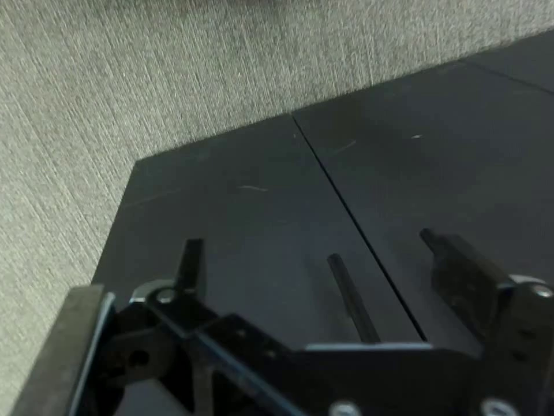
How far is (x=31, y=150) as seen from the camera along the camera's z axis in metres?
0.846

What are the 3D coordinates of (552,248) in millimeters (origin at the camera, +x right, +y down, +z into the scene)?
(224, 33, 363)

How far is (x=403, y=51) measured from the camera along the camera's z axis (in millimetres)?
851

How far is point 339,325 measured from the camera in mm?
349

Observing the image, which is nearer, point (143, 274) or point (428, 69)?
point (143, 274)

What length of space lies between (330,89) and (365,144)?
27.2cm

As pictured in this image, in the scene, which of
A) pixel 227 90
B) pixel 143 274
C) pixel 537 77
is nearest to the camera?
pixel 143 274

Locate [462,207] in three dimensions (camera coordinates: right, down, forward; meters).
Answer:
(0.187, -0.001, 0.444)

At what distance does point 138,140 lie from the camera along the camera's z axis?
34.07 inches

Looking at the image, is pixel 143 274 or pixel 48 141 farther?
pixel 48 141

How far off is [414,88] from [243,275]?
533 mm

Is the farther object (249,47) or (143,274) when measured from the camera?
(249,47)

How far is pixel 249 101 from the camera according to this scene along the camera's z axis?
85.5cm

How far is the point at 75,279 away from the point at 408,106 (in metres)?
0.846

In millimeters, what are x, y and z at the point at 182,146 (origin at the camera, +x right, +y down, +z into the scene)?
(-203, -131, 889)

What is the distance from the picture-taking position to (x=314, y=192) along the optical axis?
0.559m

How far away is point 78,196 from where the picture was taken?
91.3 cm

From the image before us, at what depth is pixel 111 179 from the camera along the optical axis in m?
0.901

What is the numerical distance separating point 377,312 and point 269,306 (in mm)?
98

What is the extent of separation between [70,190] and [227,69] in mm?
435

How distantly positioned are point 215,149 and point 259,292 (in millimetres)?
450

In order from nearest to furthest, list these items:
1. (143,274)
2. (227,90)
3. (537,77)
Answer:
(143,274) < (537,77) < (227,90)

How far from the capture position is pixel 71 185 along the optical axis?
0.896 metres
